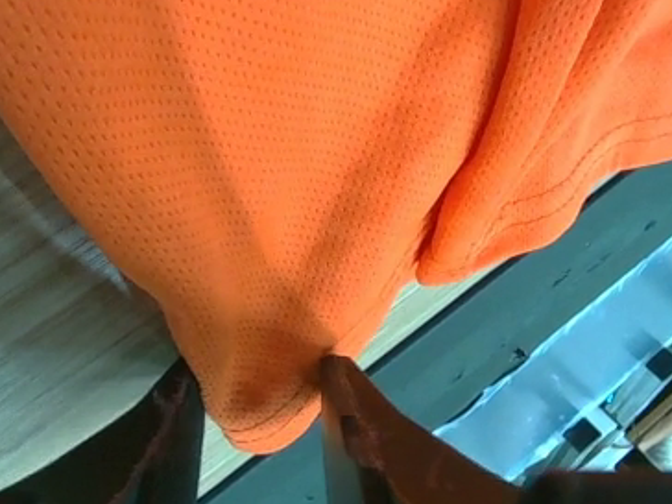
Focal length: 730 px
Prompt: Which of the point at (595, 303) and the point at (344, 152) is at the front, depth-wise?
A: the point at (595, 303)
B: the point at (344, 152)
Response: B

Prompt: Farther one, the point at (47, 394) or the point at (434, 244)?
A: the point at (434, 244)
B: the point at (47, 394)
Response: A

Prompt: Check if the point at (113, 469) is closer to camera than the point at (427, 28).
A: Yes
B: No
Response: A

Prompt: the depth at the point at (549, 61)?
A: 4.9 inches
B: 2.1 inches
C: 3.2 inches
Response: A

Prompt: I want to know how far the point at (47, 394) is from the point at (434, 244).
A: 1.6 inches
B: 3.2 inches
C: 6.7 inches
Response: B

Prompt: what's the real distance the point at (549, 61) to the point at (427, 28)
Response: 1.0 inches

